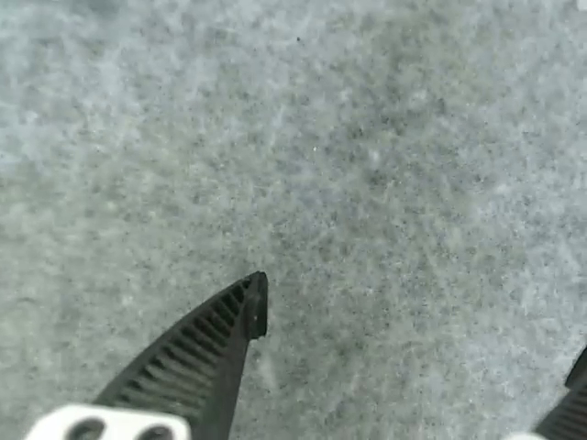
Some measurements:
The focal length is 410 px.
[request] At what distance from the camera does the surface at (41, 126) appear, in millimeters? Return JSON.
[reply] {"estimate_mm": 124}
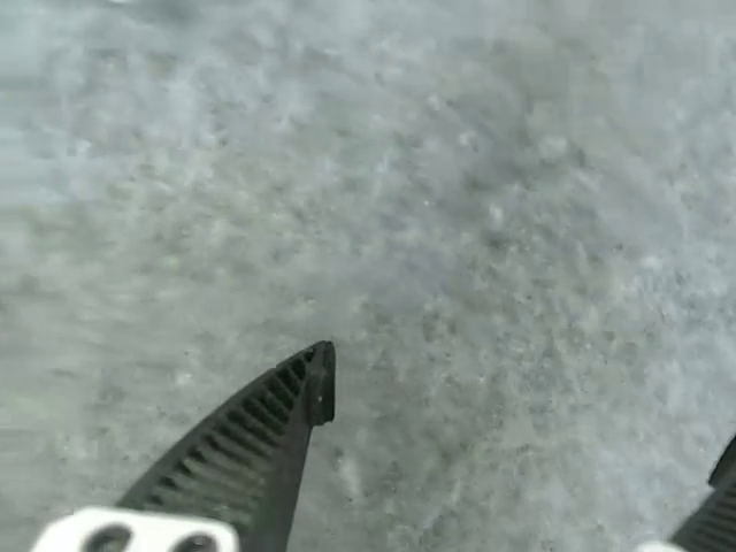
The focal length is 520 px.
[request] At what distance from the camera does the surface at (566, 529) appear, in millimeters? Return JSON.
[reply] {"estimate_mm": 148}
